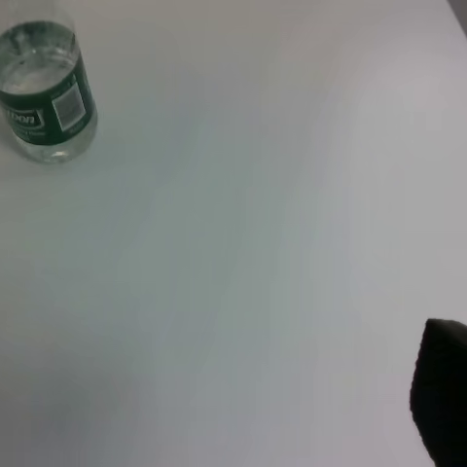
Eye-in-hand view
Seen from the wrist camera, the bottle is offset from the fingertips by 7.9 cm to the left.
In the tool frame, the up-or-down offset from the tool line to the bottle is 4.7 cm up.
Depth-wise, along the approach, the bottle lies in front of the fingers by 26.2 cm.
